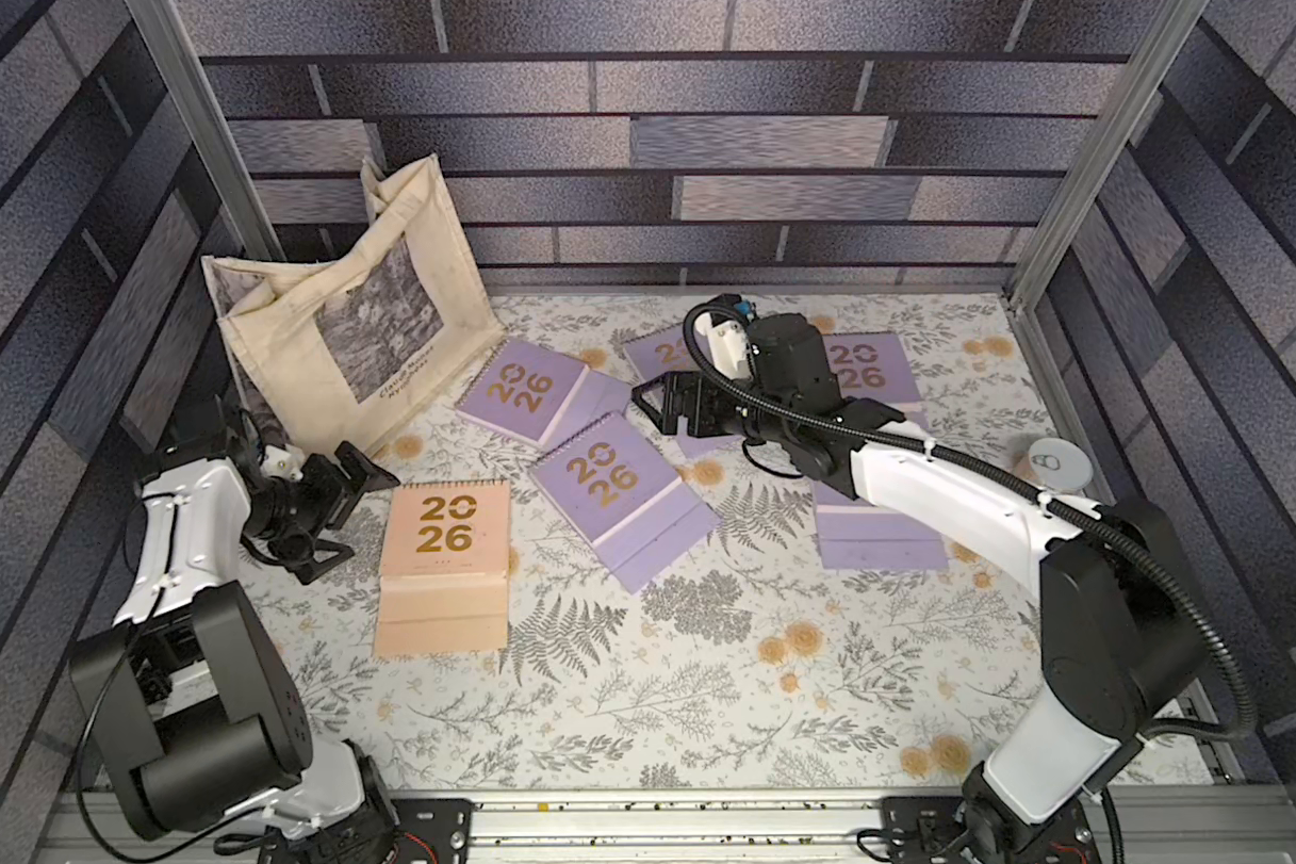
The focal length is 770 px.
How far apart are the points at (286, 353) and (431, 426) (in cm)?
24.8
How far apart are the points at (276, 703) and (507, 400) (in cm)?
65.1
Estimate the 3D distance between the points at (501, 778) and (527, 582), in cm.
21.2
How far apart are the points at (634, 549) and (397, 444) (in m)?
0.356
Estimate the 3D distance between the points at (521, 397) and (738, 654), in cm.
44.8
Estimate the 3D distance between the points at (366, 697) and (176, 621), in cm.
44.3
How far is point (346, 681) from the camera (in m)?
0.859
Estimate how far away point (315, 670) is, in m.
0.867
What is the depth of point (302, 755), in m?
0.468
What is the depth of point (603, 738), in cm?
81.9
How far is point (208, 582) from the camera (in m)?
0.470
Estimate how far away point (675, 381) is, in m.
0.773
